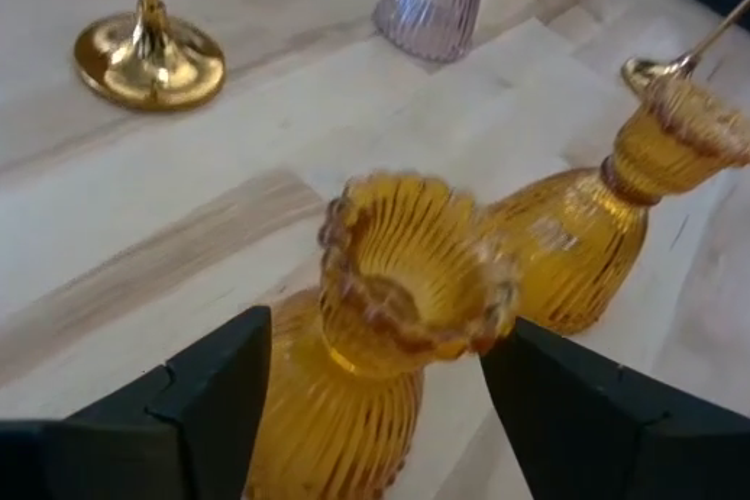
Q: Suppose the photo fades out column by column, beginning on the right. Is the gold candlestick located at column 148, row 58 gone before the middle of the picture?
A: no
Q: If the gold candlestick were removed, would the number of items to the left of the gripper, from the camera's view, go down?
A: yes
